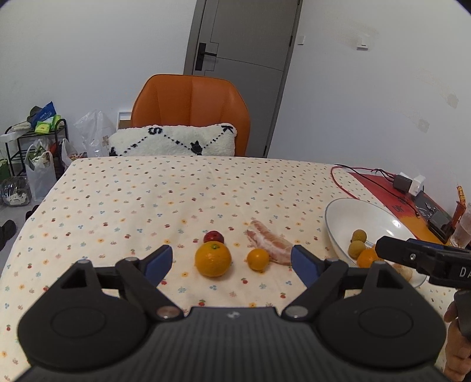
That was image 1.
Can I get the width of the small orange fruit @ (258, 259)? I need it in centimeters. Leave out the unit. 2.7
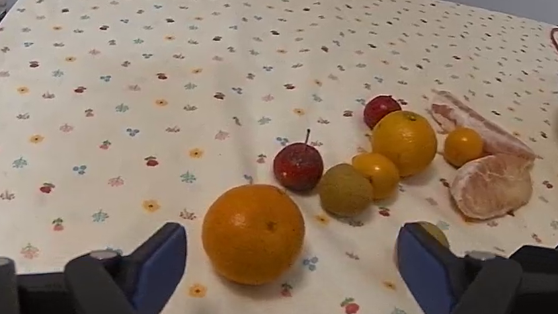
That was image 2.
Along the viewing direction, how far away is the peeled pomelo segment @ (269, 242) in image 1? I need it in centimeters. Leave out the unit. 26.6
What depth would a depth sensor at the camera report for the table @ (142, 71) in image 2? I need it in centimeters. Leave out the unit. 32.2
